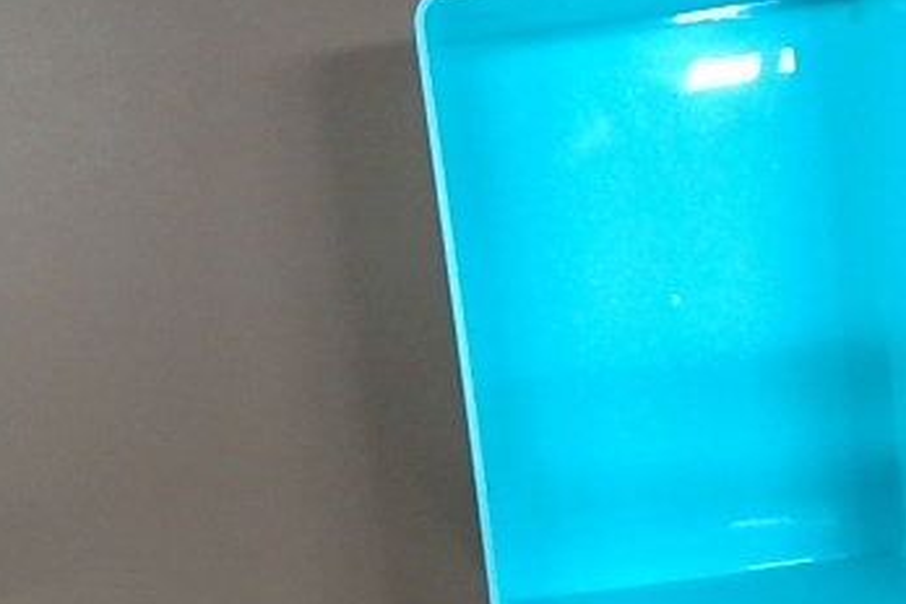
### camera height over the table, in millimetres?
532 millimeters

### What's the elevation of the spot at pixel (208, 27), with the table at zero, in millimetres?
0 millimeters

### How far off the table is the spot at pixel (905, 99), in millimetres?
38 millimeters

